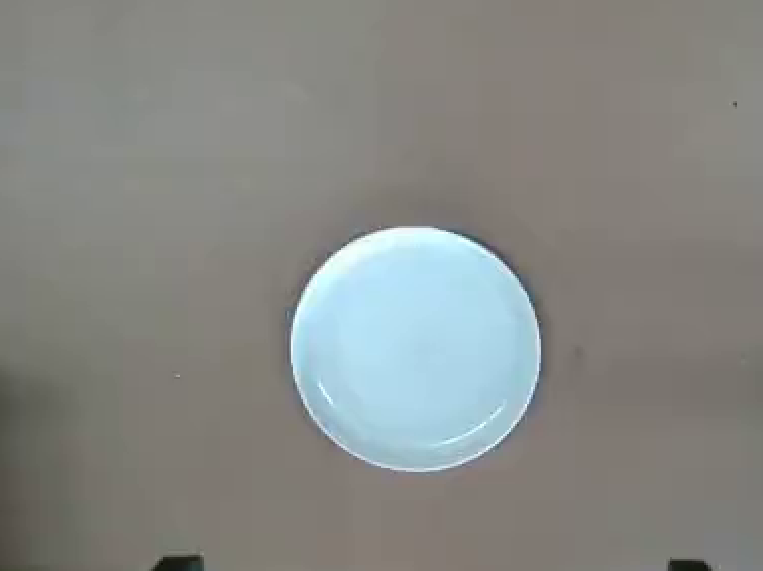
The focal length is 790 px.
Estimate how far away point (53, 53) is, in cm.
56.0
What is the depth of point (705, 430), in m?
0.611
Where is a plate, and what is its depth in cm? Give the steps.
Location: (412, 331)
Endpoints: (291, 350), (539, 350)
Apparent size = 539 − 291 = 248 px
Real size ≈ 18.4 cm
Depth = focal length × real size ÷ apparent size = 790 × 18.4 ÷ 248 = 58.6 cm
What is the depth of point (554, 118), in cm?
56.9
